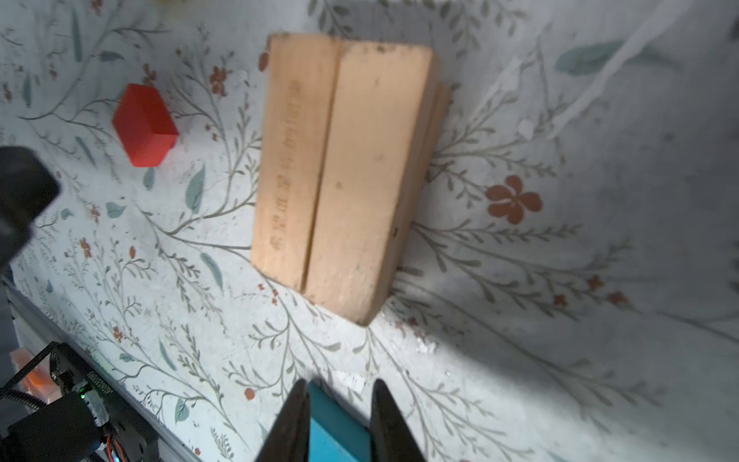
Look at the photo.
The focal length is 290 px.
Which of the two, the spot at pixel x=136, y=295 or the spot at pixel x=392, y=298, is further from the camera?
spot at pixel x=136, y=295
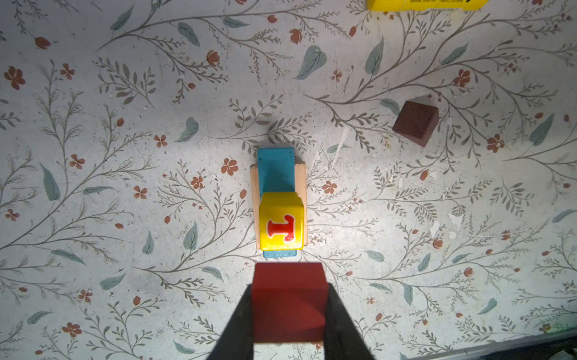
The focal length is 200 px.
Which of the two, the spot at pixel x=271, y=239 or the spot at pixel x=389, y=132, is further from the camera?
spot at pixel x=389, y=132
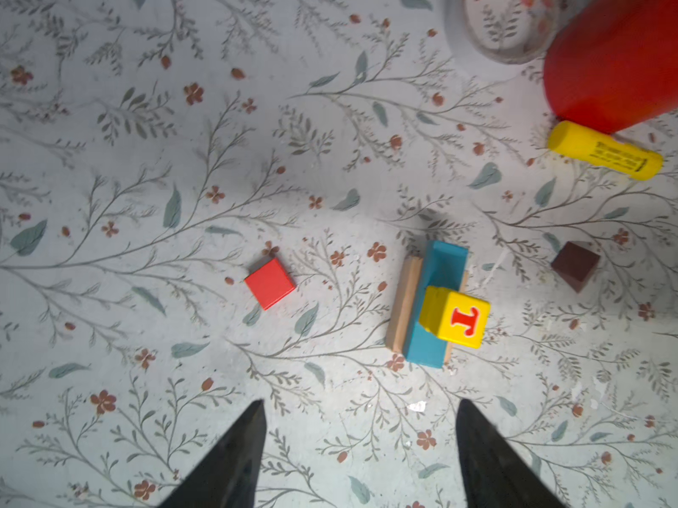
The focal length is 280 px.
Which of the two, the spot at pixel x=296, y=297 or the spot at pixel x=473, y=455, is further from the camera?
spot at pixel x=296, y=297
